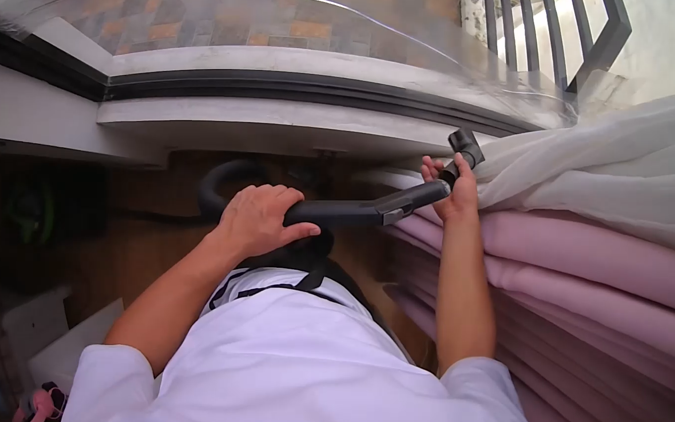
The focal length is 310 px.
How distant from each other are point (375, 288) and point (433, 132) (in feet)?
2.630

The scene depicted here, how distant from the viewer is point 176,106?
650mm

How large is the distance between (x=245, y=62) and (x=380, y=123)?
14.65 inches

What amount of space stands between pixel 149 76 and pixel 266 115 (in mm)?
352

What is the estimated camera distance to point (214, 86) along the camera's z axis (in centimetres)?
66.8

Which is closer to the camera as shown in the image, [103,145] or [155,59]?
[155,59]

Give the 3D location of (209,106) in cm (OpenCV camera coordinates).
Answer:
(-31.2, -25.4, 66.7)

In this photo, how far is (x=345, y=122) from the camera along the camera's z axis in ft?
2.362

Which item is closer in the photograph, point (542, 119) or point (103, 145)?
point (542, 119)

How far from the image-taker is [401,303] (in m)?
1.244

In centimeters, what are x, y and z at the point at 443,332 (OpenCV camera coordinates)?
(15.1, 17.4, 39.6)

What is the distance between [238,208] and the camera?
40.1 centimetres

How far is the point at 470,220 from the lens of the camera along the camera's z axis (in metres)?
0.468

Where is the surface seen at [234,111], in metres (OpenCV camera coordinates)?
(-0.247, -0.241, 0.680)

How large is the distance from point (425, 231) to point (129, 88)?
865 millimetres

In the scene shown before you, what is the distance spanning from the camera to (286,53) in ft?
2.258

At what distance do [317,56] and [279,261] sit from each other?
1.672 feet

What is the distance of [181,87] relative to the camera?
653mm

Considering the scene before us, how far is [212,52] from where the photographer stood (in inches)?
26.21

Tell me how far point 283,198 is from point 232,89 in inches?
16.66
